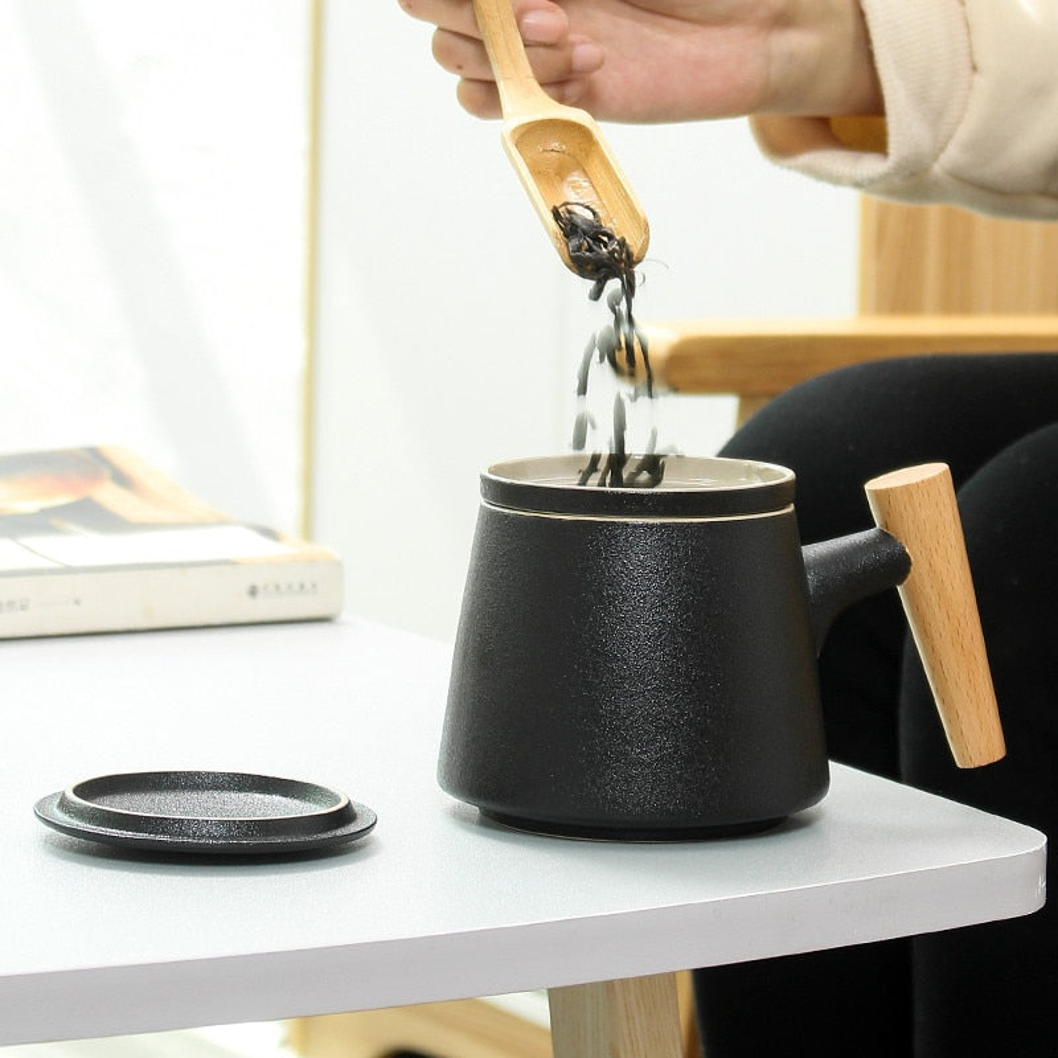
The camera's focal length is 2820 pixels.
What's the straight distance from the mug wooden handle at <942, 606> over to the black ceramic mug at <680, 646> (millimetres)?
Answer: 97 millimetres.
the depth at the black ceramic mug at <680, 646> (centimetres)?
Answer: 73.1 centimetres.
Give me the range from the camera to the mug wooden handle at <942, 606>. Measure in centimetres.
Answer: 79.0 centimetres.
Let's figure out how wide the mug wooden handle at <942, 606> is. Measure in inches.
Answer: 0.8 inches.
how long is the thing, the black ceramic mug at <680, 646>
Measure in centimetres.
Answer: 13.9 centimetres.
